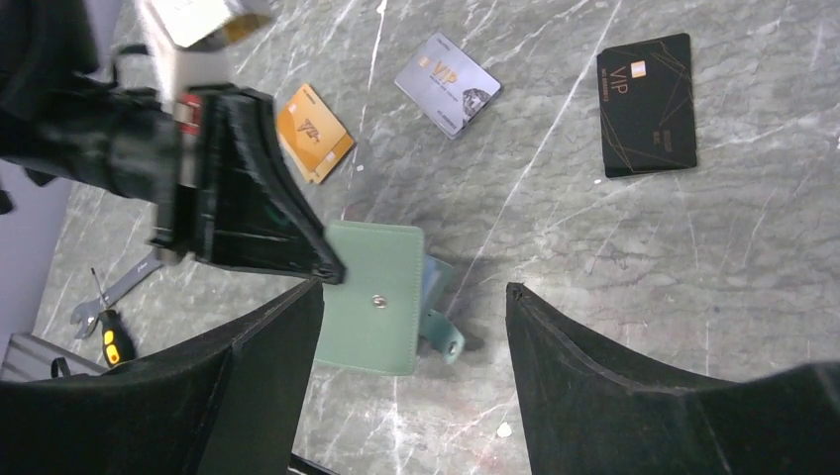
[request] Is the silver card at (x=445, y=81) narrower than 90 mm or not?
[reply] Yes.
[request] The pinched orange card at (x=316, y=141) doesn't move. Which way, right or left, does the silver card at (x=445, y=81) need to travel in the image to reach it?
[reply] Left.
